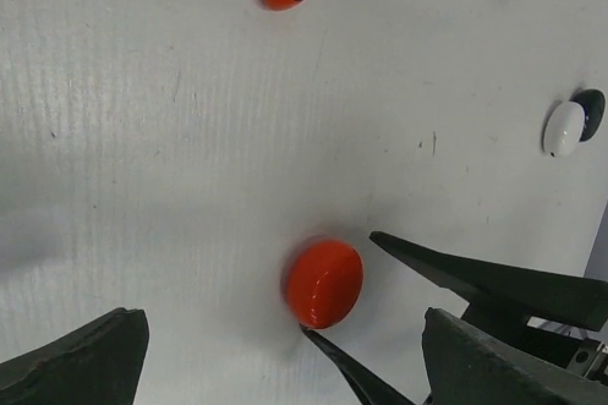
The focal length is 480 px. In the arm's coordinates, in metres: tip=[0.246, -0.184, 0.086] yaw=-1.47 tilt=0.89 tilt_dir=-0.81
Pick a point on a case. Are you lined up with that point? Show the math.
Case: pixel (323, 283)
Spot straight below the gripper: (162, 255)
Gap right in the picture ≈ 0.080 m
Gap up in the picture ≈ -0.033 m
Picture right, in the arm's axes = (cos(yaw), sin(yaw)) = (cos(-1.47), sin(-1.47)) = (0.101, -0.995)
Picture up, in the arm's axes = (-sin(yaw), cos(yaw)) = (0.995, 0.101)
Move = gap right × picture right + gap up × picture up = 0.080 × (0.101, -0.995) + (-0.033) × (0.995, 0.101) = (-0.025, -0.083) m
New position = tip + move = (0.246, -0.184) + (-0.025, -0.083) = (0.221, -0.267) m
Length of the move = √((-0.025)² + (-0.083)²) = 0.087 m
Lined up (within 0.02 m)? 0.087 ≥ 0.02, so no
